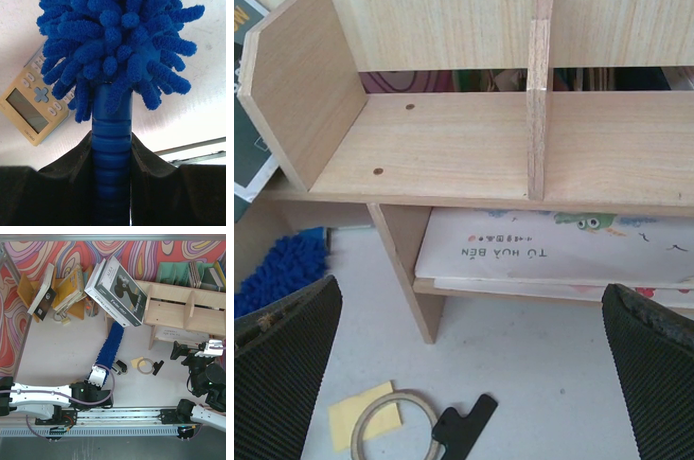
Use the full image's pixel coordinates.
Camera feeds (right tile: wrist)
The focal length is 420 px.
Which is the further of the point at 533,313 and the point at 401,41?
the point at 533,313

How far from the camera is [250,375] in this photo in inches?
3.57

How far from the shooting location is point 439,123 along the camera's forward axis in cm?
38.2

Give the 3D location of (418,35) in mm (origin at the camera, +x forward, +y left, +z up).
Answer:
(369, 39, 169)

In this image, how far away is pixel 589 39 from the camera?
33.8cm

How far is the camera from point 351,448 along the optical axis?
431mm

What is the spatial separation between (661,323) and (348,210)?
621 mm

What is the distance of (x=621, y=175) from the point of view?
30.6cm

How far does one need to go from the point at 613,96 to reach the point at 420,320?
0.304 m

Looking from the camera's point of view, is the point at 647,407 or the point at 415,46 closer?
the point at 647,407

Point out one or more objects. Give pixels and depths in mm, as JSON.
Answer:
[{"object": "spiral book", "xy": [562, 248], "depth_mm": 408}]

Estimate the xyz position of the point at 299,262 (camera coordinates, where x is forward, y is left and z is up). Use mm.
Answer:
(586, 228, -45)

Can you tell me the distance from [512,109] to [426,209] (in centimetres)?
14.0

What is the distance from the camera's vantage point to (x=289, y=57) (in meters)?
0.312

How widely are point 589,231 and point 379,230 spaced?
0.672 ft

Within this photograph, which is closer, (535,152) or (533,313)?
(535,152)

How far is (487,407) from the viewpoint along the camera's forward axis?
0.445m

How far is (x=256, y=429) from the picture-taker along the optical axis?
0.305ft
